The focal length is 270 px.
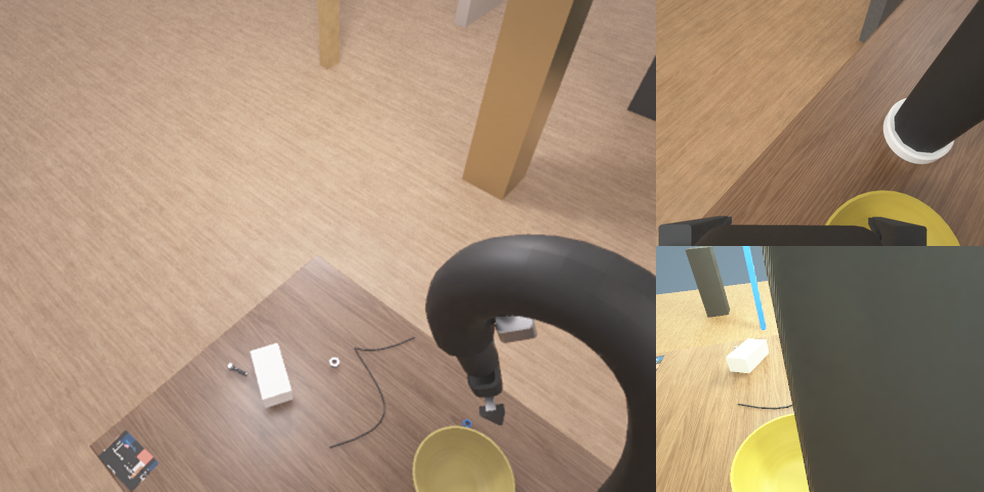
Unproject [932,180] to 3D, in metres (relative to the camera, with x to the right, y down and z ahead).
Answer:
(0.141, 0.072, 0.345)

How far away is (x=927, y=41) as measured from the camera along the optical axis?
447 mm

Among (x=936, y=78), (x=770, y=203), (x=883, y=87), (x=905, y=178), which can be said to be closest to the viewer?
(x=936, y=78)

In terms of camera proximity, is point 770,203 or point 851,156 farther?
point 851,156

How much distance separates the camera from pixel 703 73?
1.229 meters

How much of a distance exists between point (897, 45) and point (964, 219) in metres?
0.268

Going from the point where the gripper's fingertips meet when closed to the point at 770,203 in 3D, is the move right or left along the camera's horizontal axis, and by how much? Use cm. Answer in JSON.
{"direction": "left", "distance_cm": 4.5}

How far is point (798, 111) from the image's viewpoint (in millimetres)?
1186

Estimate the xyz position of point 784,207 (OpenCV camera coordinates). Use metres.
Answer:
(-0.041, 0.098, 0.316)

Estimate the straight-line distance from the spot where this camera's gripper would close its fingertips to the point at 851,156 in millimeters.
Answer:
193

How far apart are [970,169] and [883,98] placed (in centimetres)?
14.5

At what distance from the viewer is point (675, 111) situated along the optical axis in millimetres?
1137

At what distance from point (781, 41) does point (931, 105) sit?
1187 mm

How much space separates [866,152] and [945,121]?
0.116 metres

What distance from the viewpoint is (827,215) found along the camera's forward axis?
1.037ft

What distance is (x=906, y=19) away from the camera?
1.524 ft

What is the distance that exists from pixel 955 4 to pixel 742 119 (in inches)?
34.95

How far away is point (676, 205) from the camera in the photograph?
981 millimetres

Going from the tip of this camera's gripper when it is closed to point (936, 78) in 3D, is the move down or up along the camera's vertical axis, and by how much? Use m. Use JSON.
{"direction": "up", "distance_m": 0.098}

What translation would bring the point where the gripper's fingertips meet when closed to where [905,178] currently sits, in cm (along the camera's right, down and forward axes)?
(11.9, 1.2, 17.8)

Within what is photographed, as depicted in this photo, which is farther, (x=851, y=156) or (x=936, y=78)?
(x=851, y=156)

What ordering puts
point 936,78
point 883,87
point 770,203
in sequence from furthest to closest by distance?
point 883,87, point 770,203, point 936,78

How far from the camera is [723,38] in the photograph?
132.2 cm

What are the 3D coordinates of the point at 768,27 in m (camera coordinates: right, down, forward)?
(-0.261, -0.479, 1.377)

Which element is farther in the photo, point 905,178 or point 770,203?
point 905,178

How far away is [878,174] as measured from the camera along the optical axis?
342 millimetres

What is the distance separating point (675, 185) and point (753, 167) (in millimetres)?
833
